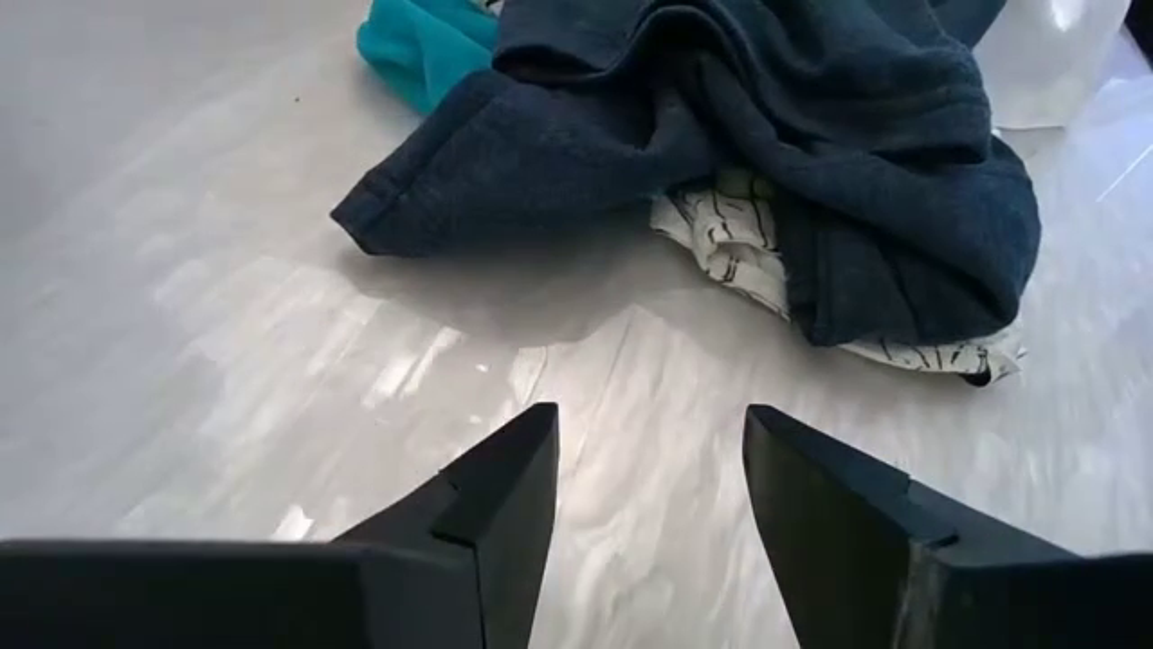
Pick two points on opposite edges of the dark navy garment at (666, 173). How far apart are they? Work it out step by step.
True size ≈ 20.5 cm
Endpoints: (366, 173), (1025, 173)
Size in the image = 1025 - 366 = 659 px
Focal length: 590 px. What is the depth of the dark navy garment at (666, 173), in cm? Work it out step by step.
Distance = focal length × true size / size in the image = 590 × 20.5 / 659 = 18.4 cm
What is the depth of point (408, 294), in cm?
17.6
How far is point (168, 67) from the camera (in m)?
0.202
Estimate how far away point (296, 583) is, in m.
0.035
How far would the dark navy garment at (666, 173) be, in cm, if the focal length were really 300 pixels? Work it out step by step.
Distance = focal length × true size / size in the image = 300 × 20.5 / 659 = 9.3 cm
